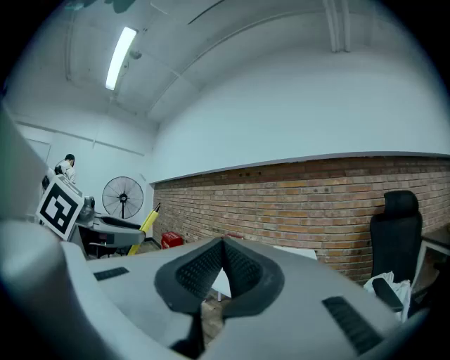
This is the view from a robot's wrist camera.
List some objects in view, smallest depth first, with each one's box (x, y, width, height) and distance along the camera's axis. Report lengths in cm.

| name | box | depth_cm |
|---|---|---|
| yellow folded floor sign | [127, 203, 33, 53] | 19.5 |
| red box | [161, 231, 22, 19] | 125.6 |

